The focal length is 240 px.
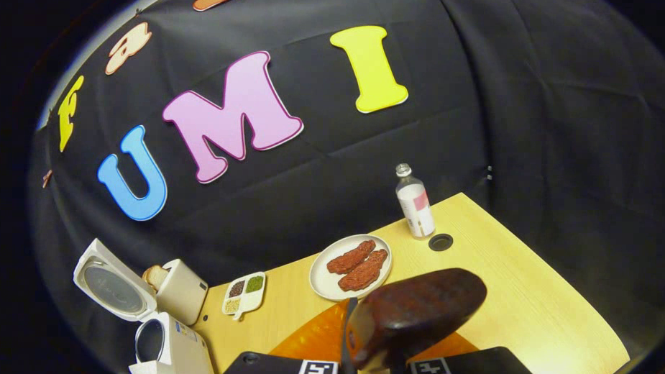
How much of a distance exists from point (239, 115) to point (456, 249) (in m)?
0.680

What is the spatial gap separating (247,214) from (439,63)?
2.826 ft

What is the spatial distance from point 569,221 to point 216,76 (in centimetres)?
127.5

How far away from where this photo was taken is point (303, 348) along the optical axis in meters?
0.077

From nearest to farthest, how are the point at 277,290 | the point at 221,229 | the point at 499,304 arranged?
the point at 499,304, the point at 277,290, the point at 221,229

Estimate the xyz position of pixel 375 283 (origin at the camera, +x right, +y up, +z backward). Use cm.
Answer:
(8.4, -22.6, -43.9)

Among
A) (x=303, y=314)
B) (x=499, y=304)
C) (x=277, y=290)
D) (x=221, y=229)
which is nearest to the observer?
(x=499, y=304)

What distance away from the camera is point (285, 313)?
18.30 inches

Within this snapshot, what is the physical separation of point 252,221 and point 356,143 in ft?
1.405

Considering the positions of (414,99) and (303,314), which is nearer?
(303,314)

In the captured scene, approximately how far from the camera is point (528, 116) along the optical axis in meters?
0.525

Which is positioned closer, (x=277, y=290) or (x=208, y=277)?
(x=277, y=290)

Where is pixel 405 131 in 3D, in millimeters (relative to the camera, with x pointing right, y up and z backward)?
(228, 207, -704)

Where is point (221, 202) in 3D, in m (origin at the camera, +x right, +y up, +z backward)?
(-0.356, -0.050, -0.681)

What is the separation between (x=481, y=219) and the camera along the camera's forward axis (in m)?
0.465

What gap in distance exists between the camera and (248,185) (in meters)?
0.679

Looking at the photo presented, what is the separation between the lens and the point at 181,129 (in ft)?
1.921

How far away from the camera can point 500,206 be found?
84.2 centimetres

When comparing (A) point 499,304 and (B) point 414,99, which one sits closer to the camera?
(A) point 499,304

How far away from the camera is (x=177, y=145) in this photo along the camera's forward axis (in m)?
0.600

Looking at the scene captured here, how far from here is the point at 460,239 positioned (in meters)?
0.447

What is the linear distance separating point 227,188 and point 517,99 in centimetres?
99.2

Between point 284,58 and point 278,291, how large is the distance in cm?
73.3
